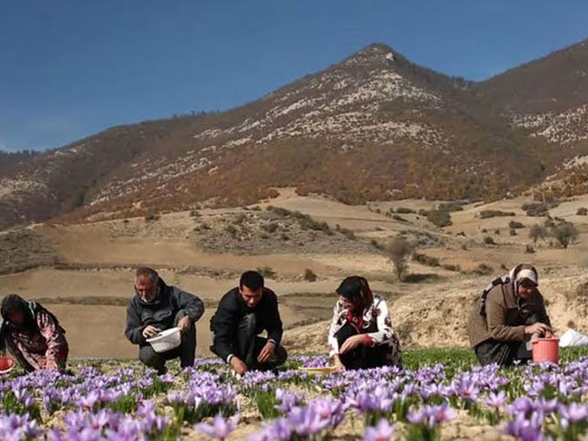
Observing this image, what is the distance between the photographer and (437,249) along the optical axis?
60.8m

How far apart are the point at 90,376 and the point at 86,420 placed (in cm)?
466

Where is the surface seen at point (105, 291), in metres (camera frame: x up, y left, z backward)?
(-3.98, 10.51, -41.39)

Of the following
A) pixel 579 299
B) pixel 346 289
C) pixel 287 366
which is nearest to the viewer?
pixel 346 289

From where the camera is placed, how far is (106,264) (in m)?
49.7

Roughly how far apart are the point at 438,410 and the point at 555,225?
2621 inches

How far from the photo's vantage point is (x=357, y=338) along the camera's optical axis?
25.0ft

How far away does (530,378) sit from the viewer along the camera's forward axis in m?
5.67

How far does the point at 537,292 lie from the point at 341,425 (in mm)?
4543

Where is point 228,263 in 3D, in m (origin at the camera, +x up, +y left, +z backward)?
(-3.10, 4.76, -53.80)

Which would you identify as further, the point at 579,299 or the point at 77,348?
the point at 77,348

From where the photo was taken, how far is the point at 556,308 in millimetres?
21406

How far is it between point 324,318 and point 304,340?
6.75 meters

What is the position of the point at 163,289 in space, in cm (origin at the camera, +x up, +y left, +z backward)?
(-88, 167, -948)

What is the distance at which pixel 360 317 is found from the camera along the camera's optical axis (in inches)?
317

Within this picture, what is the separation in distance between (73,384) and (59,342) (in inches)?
81.7

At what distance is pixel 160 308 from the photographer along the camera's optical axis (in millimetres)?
9405

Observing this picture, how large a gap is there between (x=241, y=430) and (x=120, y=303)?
3220 centimetres

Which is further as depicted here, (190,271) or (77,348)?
(190,271)

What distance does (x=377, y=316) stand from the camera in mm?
7965

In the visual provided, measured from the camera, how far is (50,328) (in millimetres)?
9364

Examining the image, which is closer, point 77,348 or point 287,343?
point 287,343

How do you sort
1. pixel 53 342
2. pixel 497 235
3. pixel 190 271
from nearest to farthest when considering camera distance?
pixel 53 342 → pixel 190 271 → pixel 497 235
